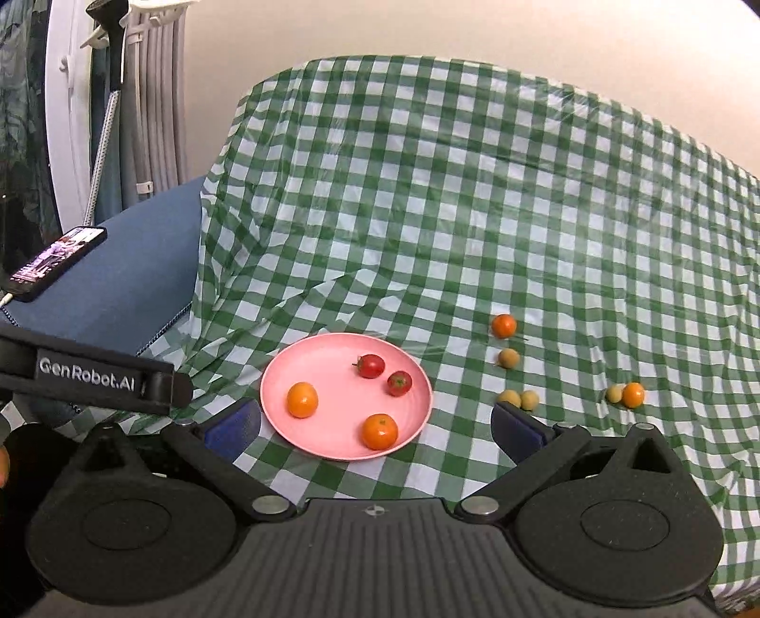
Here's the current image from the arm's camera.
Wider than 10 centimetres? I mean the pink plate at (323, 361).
yes

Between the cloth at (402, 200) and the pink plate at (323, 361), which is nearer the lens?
It looks like the pink plate is nearer.

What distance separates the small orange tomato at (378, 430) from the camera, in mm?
That's 347 millimetres.

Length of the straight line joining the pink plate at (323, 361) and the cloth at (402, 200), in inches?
Around 14.1 inches.

